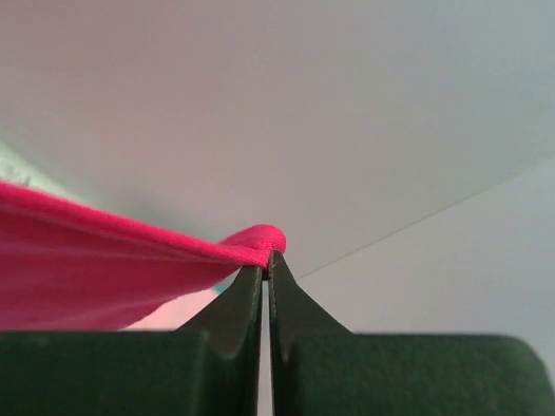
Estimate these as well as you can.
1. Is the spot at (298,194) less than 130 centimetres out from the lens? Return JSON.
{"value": true}
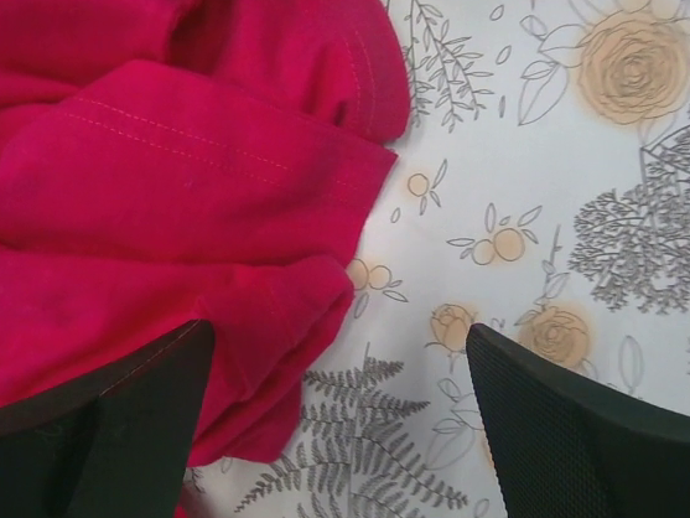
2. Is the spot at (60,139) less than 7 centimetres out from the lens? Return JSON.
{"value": false}
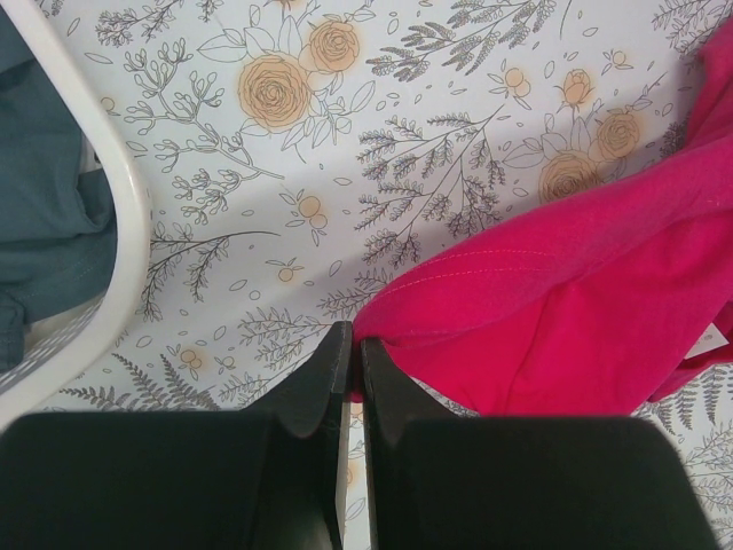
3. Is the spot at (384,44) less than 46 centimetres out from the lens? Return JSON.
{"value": true}
